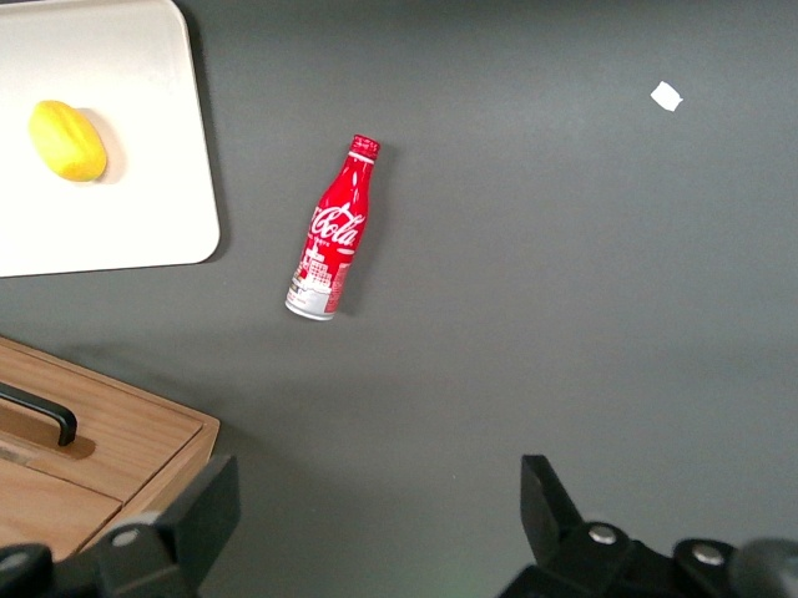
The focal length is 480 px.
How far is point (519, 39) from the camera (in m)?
0.47
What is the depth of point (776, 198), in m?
0.49
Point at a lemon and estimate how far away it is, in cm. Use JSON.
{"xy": [65, 137], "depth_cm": 45.8}
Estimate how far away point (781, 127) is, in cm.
47.4
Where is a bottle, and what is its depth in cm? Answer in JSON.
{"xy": [339, 218], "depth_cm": 46.2}
